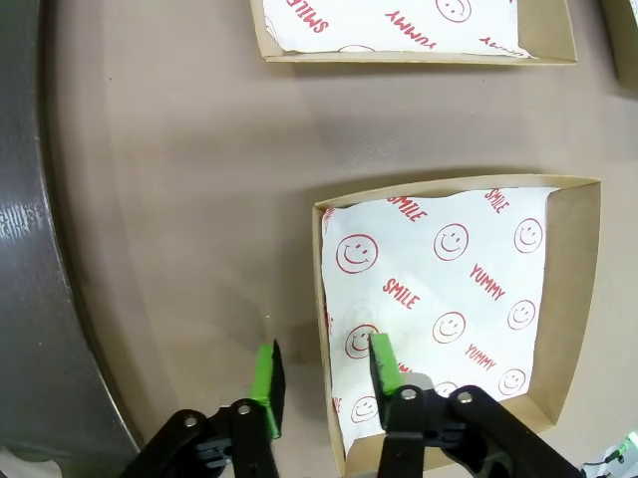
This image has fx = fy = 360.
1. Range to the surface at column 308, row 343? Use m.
approx. 0.17 metres
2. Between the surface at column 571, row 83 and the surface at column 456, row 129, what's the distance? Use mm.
approx. 81 millimetres
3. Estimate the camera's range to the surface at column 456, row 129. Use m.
approx. 0.15 metres
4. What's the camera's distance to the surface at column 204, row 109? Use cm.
approx. 14 centimetres
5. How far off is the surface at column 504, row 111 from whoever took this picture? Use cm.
approx. 15 centimetres
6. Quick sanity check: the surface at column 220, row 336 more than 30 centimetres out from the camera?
no
